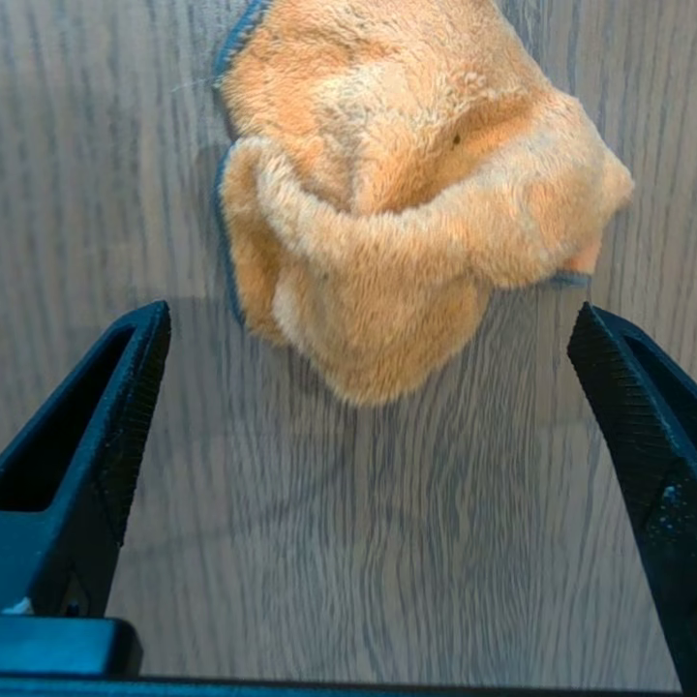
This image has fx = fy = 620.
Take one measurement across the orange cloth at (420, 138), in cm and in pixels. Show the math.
True span ≈ 12.2 cm
Edge pixels: (231, 262), (534, 64)
Span in pixels = √((534 - 231)² + (262 - 64)²) = 362 px
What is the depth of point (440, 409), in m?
0.255
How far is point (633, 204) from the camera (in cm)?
24.6
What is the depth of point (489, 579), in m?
0.288
